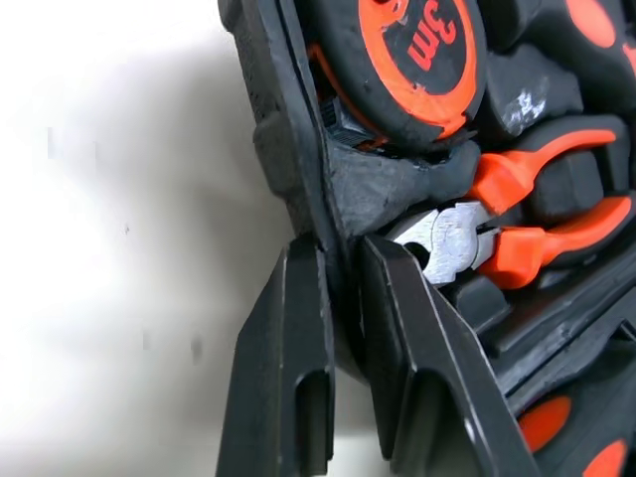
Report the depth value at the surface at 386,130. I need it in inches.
4
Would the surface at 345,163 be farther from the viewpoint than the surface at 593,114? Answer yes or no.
No
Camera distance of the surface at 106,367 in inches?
4
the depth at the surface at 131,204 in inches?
4
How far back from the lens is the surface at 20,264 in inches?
4
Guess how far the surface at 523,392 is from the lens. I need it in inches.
4
